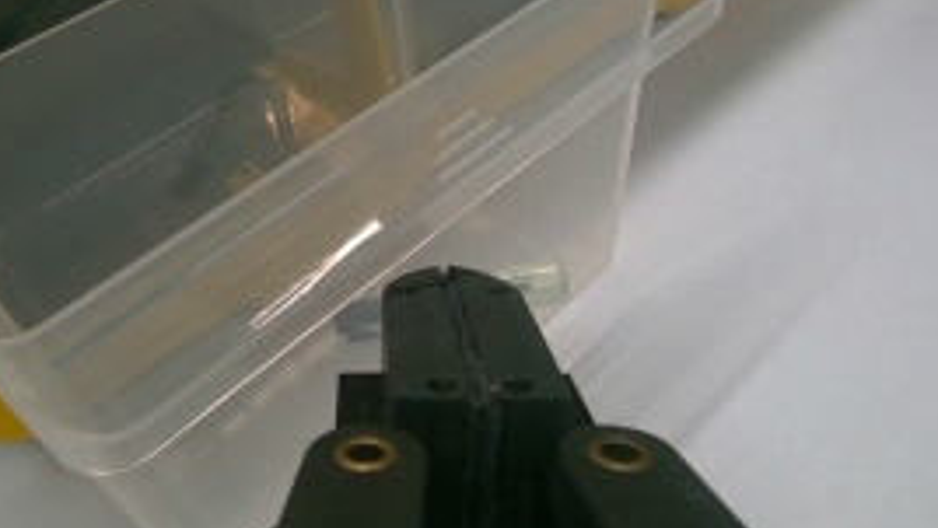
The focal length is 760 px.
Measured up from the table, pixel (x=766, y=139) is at 0.0 cm.
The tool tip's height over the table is 6.9 cm.
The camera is 15.9 cm above the table.
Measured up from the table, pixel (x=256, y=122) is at 5.2 cm.
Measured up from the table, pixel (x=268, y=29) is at 7.3 cm.
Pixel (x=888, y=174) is 0.0 cm above the table.
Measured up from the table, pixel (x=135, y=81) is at 7.7 cm.
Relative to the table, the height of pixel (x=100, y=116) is 7.4 cm.
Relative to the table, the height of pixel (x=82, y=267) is 4.4 cm.
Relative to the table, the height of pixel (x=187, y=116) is 6.3 cm.
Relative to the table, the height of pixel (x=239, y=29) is 7.7 cm.
